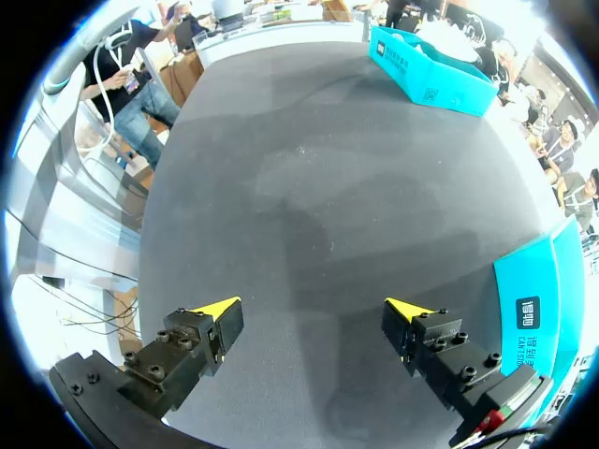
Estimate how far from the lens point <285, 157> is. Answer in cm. 31.8 centimeters
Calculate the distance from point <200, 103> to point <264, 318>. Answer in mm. 581 millimeters
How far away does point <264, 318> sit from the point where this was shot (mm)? 233 millimeters
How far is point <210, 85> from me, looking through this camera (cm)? 45.7 centimeters
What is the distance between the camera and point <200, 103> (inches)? 16.4 inches
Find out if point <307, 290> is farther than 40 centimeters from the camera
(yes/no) no
